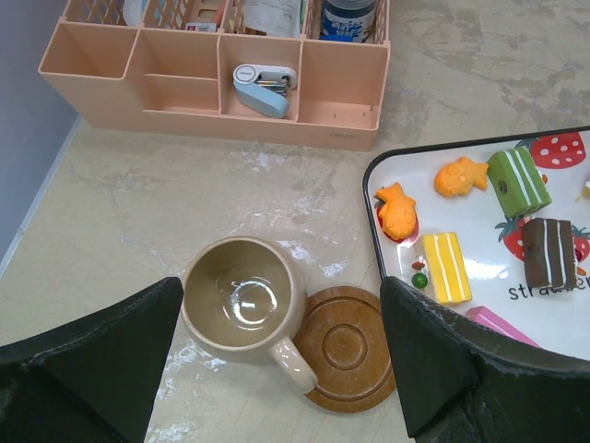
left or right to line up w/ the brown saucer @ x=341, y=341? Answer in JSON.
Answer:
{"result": "right"}
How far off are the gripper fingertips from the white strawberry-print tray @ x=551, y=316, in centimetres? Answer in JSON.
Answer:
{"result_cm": 31.6}
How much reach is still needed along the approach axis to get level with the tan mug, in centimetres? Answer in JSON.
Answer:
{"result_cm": 8.6}
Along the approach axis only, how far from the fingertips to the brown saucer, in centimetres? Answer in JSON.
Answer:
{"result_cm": 6.1}
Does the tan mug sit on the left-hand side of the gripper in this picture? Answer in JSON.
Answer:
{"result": true}
